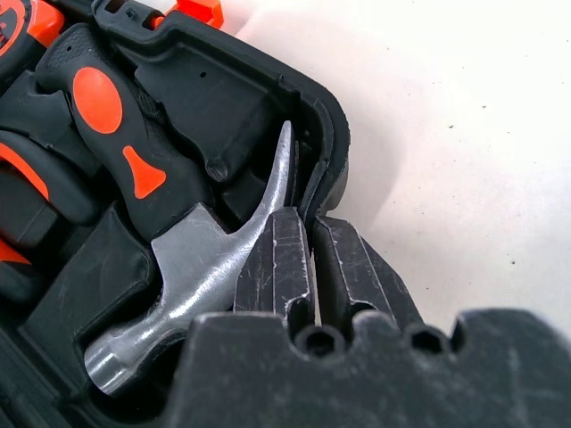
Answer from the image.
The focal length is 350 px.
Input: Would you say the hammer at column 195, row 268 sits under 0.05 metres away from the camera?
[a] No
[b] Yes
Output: a
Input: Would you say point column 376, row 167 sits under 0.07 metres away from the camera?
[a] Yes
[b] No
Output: b
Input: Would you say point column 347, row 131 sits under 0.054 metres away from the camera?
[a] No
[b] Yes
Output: a
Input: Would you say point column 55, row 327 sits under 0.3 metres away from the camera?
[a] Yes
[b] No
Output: a
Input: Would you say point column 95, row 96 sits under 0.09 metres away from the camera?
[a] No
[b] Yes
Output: a
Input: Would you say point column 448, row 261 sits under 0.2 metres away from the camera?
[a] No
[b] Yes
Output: b
